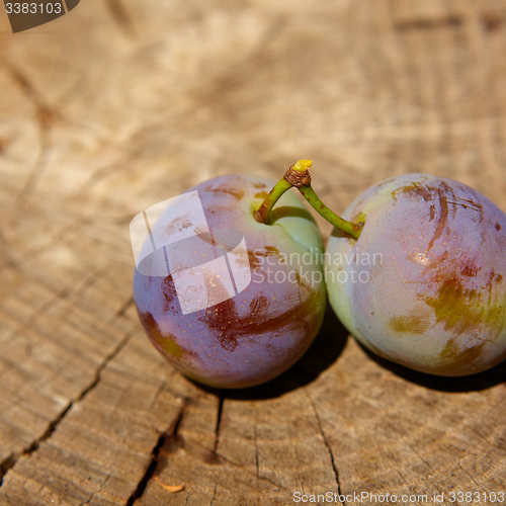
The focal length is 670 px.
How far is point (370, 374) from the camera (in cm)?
15.2
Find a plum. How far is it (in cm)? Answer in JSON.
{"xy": [242, 299], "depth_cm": 13.2}
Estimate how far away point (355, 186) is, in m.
0.191
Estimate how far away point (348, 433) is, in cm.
14.2
